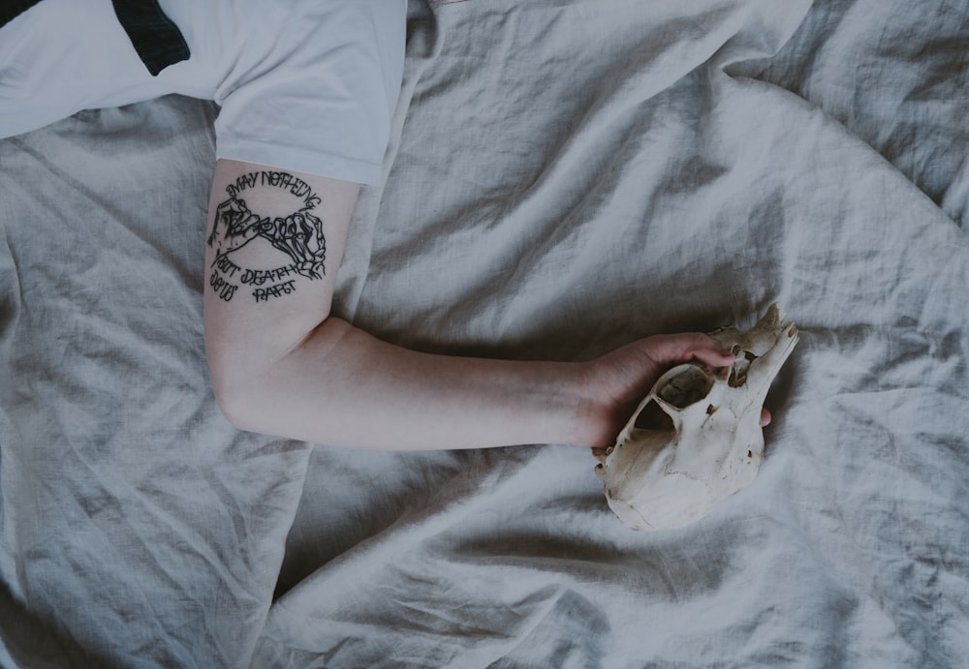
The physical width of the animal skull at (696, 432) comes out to 8.9 centimeters.
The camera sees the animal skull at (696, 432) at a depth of 64.1 centimeters.
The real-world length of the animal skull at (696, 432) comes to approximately 17.0 centimeters.
